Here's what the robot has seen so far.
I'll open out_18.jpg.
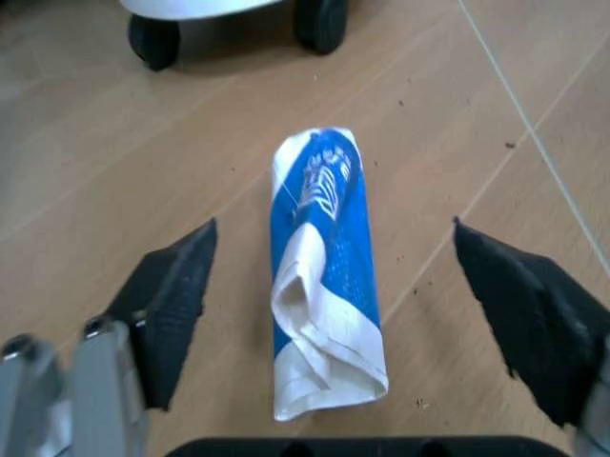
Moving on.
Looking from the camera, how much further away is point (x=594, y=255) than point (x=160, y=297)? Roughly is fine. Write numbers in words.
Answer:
eleven centimetres
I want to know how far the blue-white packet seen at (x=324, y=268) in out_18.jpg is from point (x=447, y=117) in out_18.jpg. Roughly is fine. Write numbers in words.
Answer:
twenty centimetres
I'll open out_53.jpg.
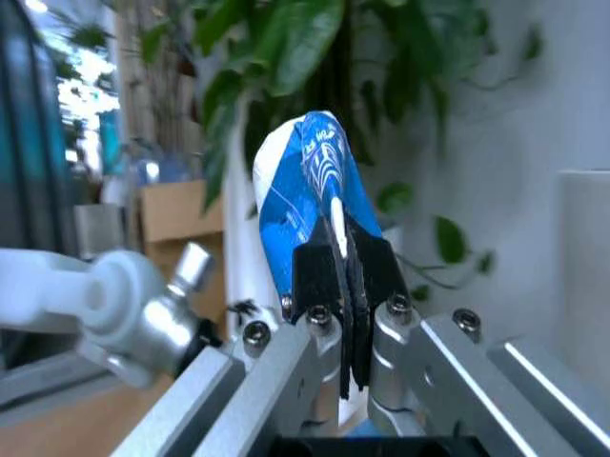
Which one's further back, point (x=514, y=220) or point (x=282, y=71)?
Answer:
point (x=514, y=220)
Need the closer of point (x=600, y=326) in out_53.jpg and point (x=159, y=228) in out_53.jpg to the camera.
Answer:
point (x=600, y=326) in out_53.jpg
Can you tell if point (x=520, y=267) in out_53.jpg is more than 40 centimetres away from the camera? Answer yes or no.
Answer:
yes
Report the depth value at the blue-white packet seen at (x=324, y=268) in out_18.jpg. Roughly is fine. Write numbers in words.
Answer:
fifteen centimetres
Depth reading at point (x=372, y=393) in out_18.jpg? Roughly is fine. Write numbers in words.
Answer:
fifteen centimetres
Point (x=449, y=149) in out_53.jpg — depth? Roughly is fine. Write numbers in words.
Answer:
ninety-eight centimetres
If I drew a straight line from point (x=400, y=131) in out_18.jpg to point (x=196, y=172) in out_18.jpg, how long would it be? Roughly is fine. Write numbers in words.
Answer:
twenty centimetres
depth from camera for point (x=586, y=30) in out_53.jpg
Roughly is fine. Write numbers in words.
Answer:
sixty-eight centimetres
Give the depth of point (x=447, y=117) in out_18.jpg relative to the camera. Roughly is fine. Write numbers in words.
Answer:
twenty-eight centimetres
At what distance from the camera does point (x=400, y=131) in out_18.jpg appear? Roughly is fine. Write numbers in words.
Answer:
twenty-nine centimetres
